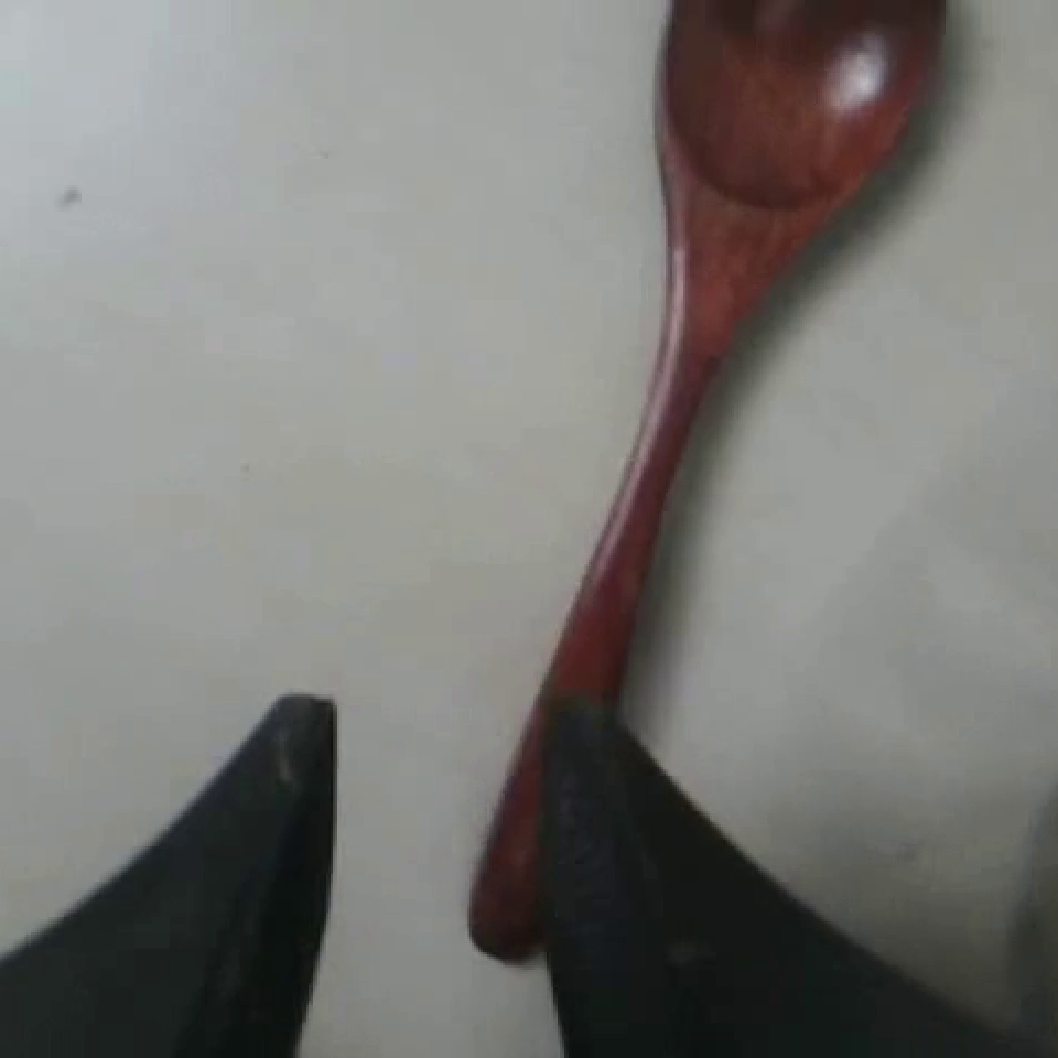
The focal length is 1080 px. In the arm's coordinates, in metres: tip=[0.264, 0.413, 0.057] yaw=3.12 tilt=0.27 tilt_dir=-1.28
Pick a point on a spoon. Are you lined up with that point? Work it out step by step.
Spoon: pixel (787, 98)
Going straight down, the gripper lands at: (471, 634)
Offset right in the image ≈ 0.046 m
Offset up in the image ≈ 0.087 m
Image right, in the arm's axes = (cos(yaw), sin(yaw)) = (cos(3.12), sin(3.12)) = (-1.000, 0.022)
Image up, in the arm's axes = (-sin(yaw), cos(yaw)) = (-0.022, -1.000)
Move = offset right * image right + offset up * image up = 0.046 * (-1.000, 0.022) + 0.087 * (-0.022, -1.000) = (-0.048, -0.086) m
New position = tip + move = (0.264, 0.413) + (-0.048, -0.086) = (0.216, 0.327) m
Distance to move = sqrt((-0.048)^2 + (-0.086)^2) = 0.098 m
Lined up (within 0.02 m)? 0.098 >= 0.02, so no
